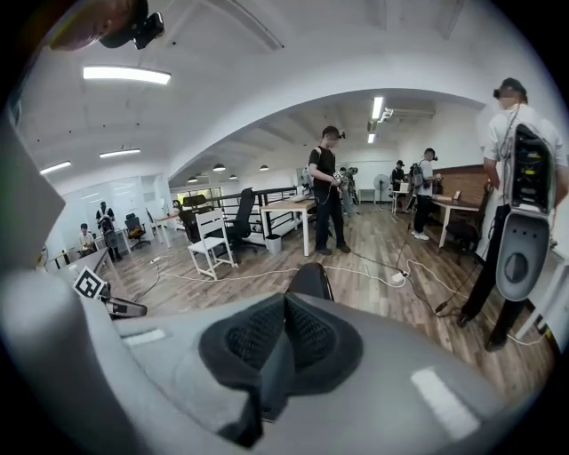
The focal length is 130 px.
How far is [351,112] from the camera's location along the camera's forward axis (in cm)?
348.4

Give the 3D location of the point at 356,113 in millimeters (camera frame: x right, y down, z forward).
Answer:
(2389, -3930, 3469)

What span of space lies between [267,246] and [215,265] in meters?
0.876

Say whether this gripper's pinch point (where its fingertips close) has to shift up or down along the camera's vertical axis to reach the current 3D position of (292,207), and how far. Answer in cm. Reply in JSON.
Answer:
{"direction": "up", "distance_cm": 33.9}

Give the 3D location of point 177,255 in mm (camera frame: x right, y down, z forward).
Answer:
(-2329, 597, 2339)

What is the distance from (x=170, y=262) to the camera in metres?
2.037

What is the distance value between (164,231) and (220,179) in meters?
3.395

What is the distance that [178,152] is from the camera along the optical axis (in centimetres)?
330.2

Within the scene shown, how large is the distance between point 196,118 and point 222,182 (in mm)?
3046

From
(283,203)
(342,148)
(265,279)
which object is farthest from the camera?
(342,148)

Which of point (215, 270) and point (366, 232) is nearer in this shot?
point (215, 270)

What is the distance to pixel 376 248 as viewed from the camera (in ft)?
6.393

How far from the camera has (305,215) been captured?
1807 millimetres

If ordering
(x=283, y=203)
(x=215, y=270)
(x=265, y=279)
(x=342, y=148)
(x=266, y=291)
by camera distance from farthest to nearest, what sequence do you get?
(x=342, y=148) > (x=283, y=203) > (x=215, y=270) > (x=265, y=279) > (x=266, y=291)

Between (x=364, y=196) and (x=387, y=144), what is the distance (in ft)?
9.022

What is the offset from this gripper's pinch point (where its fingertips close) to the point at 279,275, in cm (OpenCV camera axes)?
(-8.9, 54.3, 147.8)

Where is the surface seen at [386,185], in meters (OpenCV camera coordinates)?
(4.630, -1.975, 5.304)

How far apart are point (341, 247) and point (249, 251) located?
5.223 feet

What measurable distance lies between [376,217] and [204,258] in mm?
4636

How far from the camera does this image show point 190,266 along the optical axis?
6.282ft

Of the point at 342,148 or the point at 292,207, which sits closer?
the point at 292,207

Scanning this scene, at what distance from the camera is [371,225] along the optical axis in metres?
3.063

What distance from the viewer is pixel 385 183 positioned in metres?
5.307

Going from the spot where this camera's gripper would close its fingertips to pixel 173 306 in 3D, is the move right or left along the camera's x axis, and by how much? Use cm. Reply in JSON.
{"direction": "left", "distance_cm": 122.9}

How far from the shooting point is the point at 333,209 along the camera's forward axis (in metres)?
1.893

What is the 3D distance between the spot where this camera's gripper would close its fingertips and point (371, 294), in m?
1.422

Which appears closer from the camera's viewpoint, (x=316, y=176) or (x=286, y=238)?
(x=316, y=176)
